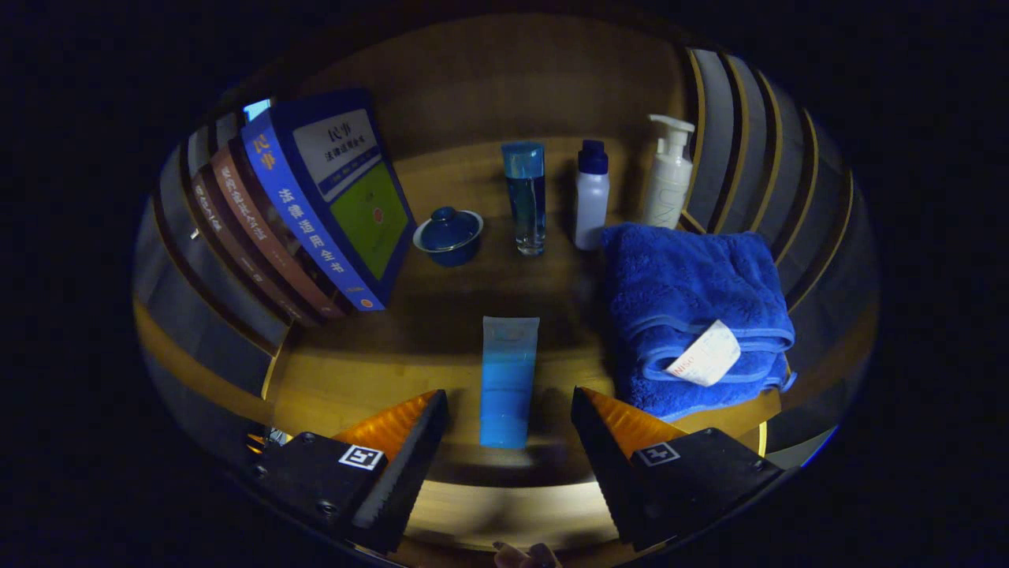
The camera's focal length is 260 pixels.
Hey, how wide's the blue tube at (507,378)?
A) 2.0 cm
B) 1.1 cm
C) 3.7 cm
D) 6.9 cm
C) 3.7 cm
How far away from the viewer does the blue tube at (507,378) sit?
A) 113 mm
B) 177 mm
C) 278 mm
B) 177 mm
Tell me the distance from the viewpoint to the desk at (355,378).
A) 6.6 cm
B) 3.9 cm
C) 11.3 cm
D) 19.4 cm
D) 19.4 cm
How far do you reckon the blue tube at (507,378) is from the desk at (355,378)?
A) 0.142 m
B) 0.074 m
A) 0.142 m
